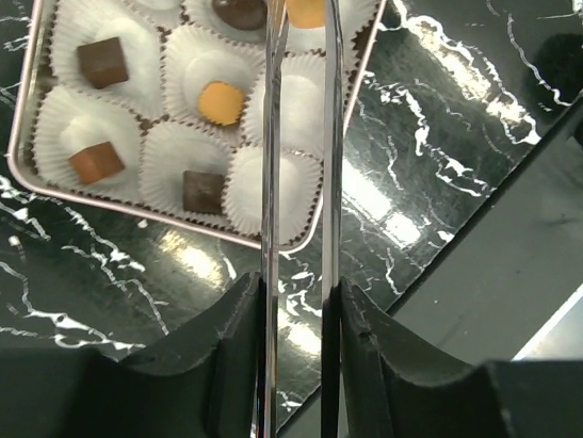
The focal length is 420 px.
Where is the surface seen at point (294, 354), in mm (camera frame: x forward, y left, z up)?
(343, -3, -113)

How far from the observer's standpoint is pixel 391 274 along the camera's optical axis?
33.9cm

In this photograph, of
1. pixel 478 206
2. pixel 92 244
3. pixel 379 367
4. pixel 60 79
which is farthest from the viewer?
pixel 478 206

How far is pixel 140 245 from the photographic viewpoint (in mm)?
312

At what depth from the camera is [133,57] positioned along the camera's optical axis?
10.54 inches

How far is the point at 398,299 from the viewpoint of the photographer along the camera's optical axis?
1.134 feet

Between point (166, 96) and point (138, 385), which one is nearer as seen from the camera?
point (138, 385)

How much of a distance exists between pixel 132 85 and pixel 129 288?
0.482 ft

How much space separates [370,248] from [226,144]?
5.56 inches

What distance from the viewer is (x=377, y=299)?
34.2 cm

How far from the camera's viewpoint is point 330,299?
12.5 centimetres

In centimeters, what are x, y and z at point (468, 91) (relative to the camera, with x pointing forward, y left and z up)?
(31.7, -13.7, 9.8)

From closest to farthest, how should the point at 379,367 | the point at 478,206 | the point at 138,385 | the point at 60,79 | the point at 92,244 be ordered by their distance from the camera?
the point at 138,385 → the point at 379,367 → the point at 60,79 → the point at 92,244 → the point at 478,206

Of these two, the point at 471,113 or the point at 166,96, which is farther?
the point at 471,113

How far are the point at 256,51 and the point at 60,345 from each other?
26.1cm

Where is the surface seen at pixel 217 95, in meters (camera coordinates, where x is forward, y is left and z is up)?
(0.273, 0.047, 0.080)

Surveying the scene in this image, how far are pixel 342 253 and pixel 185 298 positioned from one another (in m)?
0.13

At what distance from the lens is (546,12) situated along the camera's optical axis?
31.2 centimetres

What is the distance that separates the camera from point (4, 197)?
295 mm

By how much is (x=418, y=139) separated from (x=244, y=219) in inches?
5.84

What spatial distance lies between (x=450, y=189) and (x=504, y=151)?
0.176ft

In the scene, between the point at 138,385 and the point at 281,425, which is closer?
the point at 138,385

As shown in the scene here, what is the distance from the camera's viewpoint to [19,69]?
0.28m
